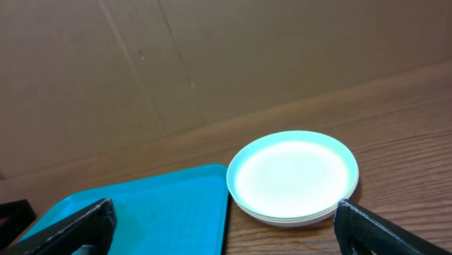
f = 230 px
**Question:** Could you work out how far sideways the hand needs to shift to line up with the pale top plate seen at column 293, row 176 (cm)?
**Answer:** right 10.3 centimetres

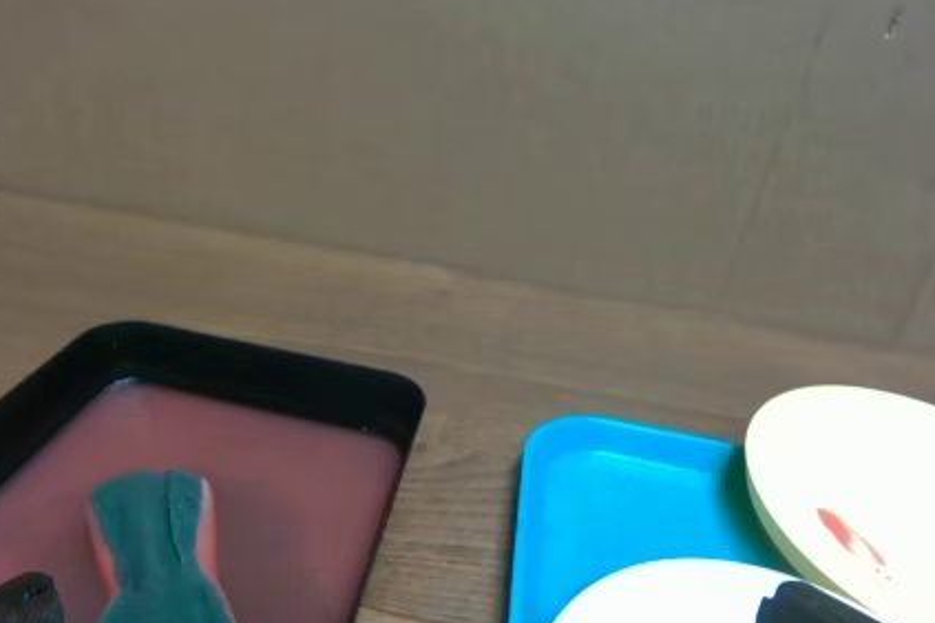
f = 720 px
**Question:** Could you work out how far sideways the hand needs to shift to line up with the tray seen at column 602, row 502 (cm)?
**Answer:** right 9.8 centimetres

